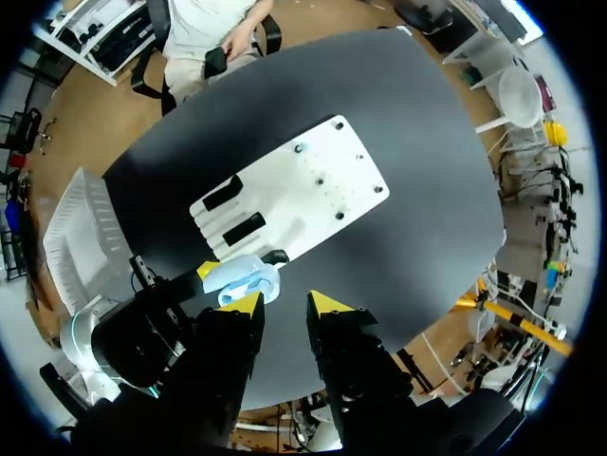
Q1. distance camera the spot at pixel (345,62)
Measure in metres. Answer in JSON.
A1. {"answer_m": 0.30}

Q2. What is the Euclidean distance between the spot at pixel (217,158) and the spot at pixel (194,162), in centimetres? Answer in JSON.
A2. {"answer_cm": 4}

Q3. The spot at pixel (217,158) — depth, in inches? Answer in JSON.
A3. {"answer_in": 12}

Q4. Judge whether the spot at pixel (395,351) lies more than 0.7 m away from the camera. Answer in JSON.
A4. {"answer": false}

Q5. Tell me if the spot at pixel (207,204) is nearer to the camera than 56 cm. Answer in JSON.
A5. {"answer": true}

